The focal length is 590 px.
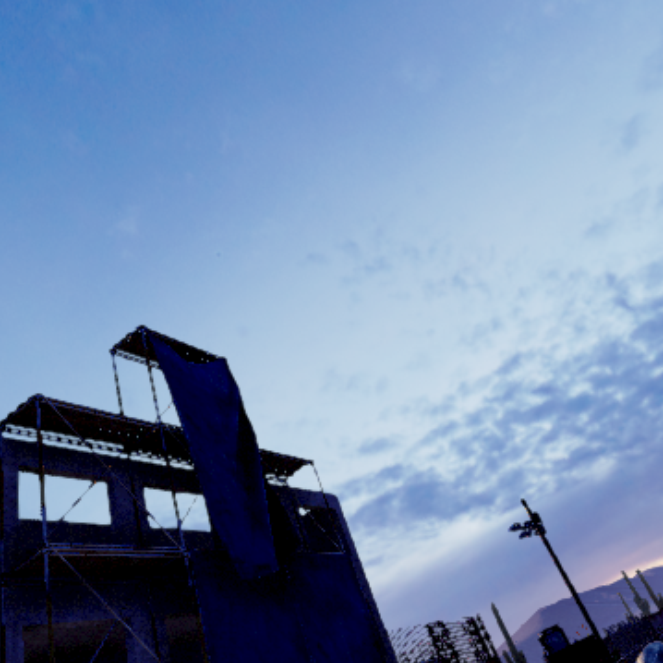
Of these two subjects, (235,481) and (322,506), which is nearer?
(235,481)

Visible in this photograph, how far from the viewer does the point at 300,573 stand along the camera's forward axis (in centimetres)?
1984

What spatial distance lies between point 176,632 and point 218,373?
869 centimetres

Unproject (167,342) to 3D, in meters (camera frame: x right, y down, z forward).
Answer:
(-5.94, 0.34, 22.23)

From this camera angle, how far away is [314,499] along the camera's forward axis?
1050 inches

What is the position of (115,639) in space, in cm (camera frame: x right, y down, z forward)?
(-642, 924, 1888)

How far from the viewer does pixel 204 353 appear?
2320cm

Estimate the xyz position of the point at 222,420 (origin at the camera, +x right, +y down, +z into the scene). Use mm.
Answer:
(-3677, 3003, 20972)

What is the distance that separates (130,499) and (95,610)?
3.48 metres

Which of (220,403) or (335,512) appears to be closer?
(220,403)

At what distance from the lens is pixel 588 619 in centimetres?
3638

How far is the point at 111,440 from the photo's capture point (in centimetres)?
1858

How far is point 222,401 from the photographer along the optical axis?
21.7 meters

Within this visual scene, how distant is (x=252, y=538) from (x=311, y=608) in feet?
10.6

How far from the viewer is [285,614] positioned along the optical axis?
18.2 metres

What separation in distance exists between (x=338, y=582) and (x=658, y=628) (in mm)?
38811

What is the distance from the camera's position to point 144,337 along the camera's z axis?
21567 millimetres

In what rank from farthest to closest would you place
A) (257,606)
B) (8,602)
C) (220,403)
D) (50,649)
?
(220,403), (257,606), (8,602), (50,649)

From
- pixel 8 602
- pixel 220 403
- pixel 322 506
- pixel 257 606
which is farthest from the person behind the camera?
pixel 322 506

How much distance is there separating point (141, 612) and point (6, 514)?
436 centimetres

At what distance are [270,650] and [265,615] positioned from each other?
36.1 inches

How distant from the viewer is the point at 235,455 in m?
20.3

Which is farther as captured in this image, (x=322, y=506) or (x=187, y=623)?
(x=322, y=506)
